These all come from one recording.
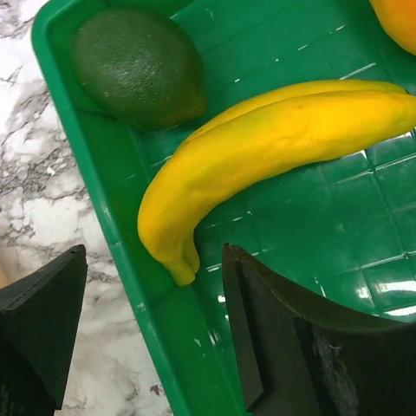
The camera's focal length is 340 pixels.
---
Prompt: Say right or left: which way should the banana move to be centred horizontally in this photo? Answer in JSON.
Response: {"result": "left"}

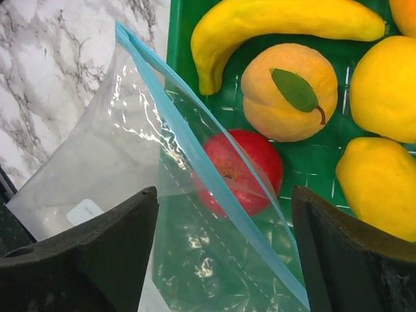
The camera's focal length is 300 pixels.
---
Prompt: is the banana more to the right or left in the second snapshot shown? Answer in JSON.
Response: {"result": "right"}

